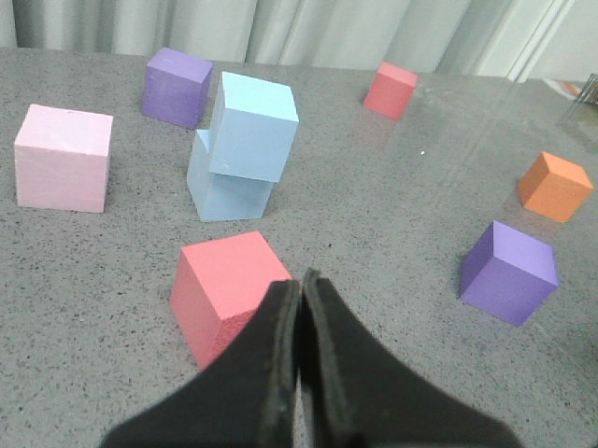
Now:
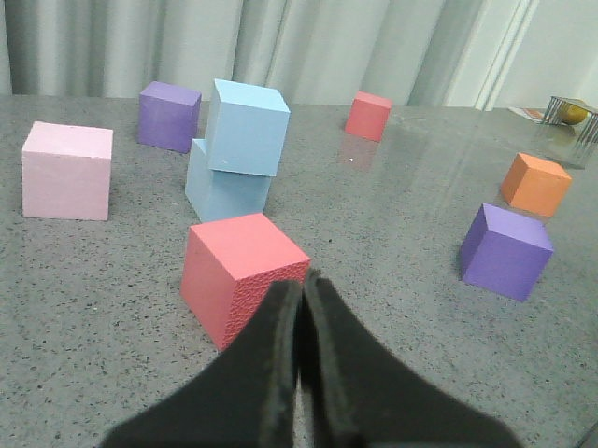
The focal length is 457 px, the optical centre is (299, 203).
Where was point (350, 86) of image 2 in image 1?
[377, 49]
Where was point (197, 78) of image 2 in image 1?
[212, 36]
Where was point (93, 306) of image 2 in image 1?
[81, 317]
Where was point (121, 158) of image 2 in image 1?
[124, 134]
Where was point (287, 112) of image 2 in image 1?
[295, 120]
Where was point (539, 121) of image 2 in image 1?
[573, 98]
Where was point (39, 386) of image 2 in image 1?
[20, 408]
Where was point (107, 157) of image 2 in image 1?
[104, 153]
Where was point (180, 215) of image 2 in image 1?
[179, 208]
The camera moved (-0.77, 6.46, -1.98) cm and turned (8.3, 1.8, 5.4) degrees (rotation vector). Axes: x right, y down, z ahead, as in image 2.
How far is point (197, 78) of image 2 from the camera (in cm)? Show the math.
Same point in image 1: (212, 36)
Lens distortion: small
Corrected for the turn = (212, 36) rotated by (-8.3, -1.8, -5.4) degrees = (189, 116)
Parallax in y = 116 - 78 = 38 px
Pixels from centre = 116 - 203 = -87 px
Depth = (focal length · move down - pixels from centre · move ahead) / parallax = (457 · 6.46 - (-87) · (-1.98)) / 38 = (2952.22 - 172.26) / 38 = 2779.96 / 38 = 73.2 cm
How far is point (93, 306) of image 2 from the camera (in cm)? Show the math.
Same point in image 1: (81, 317)
Lens distortion: small
Corrected for the turn = (81, 317) rotated by (-8.3, -1.8, -5.4) degrees = (67, 416)
Parallax in y = 416 - 306 = 110 px
Pixels from centre = 416 - 203 = 213 px
Depth = (focal length · move down - pixels from centre · move ahead) / parallax = (457 · 6.46 - 213 · (-1.98)) / 110 = (2952.22 - (-421.74)) / 110 = 3373.96 / 110 = 30.7 cm
